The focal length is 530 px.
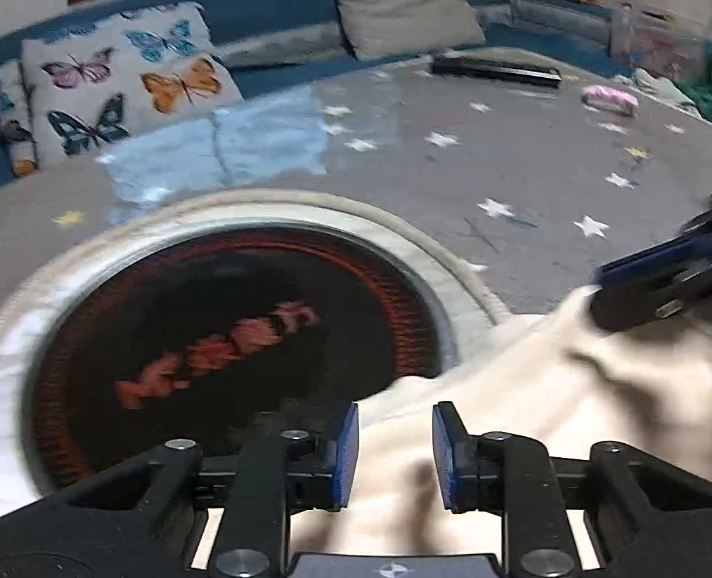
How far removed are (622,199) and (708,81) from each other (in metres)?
1.67

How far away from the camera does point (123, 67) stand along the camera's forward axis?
1.28 metres

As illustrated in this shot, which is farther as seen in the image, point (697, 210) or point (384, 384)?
point (697, 210)

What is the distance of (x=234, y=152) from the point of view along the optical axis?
45.0 cm

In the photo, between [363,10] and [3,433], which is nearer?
[3,433]

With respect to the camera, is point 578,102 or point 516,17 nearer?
point 578,102

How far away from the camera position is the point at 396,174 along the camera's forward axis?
0.40 metres

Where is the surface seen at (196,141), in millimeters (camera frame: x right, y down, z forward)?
(-156, -142, 475)

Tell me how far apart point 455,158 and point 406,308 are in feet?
0.61

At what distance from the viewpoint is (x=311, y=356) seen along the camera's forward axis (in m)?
0.27

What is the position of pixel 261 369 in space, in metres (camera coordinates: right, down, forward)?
(-0.048, 0.041, 0.260)

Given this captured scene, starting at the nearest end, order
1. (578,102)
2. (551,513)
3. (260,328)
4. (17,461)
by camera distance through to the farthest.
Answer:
(551,513) < (17,461) < (260,328) < (578,102)

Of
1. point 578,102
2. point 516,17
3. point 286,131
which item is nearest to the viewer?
point 286,131

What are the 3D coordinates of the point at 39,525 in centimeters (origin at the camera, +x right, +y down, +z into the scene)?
(-4.7, 3.4, 6.1)

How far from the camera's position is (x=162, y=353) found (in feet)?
0.89

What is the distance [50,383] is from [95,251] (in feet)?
0.40

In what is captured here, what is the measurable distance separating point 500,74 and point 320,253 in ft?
1.34

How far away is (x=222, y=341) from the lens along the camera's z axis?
10.87 inches

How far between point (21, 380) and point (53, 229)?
16.3 centimetres

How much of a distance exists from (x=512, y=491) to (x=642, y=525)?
2.5cm

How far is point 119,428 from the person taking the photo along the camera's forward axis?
0.761 ft

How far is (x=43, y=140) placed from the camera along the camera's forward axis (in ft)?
3.88

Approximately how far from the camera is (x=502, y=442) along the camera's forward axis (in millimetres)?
104
